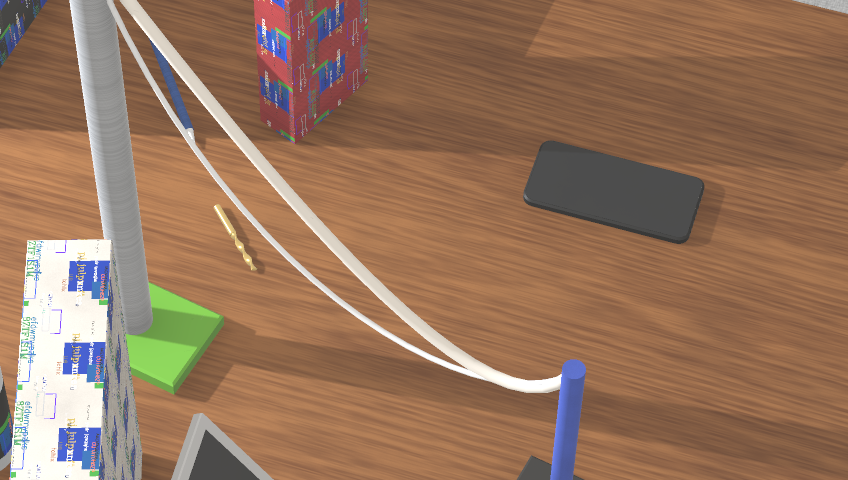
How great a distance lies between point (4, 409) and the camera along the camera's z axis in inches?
75.07

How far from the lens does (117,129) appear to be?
1.804m

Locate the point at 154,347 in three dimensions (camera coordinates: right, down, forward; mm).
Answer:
(-211, 84, 2003)

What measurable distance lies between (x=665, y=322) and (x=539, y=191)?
158 millimetres

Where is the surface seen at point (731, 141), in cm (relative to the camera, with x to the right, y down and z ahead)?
(25.9, -8.3, 215.2)

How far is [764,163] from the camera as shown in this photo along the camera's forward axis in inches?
84.20

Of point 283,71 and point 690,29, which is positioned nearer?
point 283,71

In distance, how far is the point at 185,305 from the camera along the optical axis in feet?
6.649

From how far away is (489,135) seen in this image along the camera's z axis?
2152mm

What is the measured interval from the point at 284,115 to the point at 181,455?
0.433 m

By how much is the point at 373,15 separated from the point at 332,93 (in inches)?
4.56

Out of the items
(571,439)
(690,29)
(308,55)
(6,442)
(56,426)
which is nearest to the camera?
(56,426)

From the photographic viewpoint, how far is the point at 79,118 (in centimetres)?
215.6

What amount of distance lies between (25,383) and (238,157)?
0.505 meters

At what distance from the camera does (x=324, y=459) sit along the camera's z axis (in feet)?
6.437

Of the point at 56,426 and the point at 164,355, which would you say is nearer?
the point at 56,426

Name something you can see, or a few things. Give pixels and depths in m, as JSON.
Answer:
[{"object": "pen", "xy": [174, 91], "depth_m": 2.165}]

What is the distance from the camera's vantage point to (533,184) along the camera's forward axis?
6.928 feet
